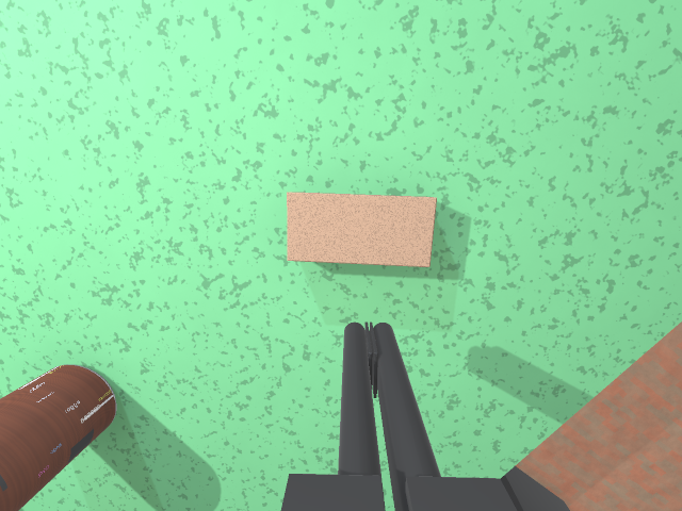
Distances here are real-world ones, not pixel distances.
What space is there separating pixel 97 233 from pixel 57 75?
119 mm

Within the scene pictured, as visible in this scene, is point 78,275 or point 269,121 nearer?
point 269,121

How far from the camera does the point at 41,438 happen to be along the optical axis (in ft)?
0.700

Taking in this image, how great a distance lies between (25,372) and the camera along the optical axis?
0.914 ft

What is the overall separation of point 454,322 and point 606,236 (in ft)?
0.421

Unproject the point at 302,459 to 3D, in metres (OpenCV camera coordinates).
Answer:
(-0.037, 0.194, 0.281)

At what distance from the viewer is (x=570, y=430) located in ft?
3.965

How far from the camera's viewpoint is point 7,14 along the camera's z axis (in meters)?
0.214

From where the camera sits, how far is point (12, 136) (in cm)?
23.2

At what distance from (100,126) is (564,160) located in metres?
0.346

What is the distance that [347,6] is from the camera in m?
0.200

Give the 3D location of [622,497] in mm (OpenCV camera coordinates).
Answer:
(1201, 1033, 1262)

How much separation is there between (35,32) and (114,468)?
385 millimetres

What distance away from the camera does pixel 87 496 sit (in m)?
0.307

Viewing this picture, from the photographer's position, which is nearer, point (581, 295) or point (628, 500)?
point (581, 295)

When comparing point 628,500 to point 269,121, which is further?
point 628,500

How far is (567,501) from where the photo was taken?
1283 mm
